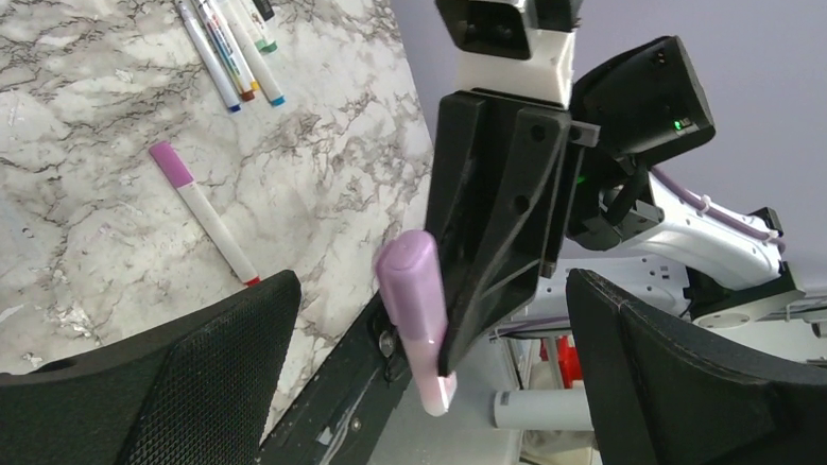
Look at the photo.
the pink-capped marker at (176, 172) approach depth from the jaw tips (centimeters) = 14.2
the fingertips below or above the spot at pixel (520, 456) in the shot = above
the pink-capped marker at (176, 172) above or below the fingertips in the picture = above
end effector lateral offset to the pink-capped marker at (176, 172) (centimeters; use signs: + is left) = 17.8
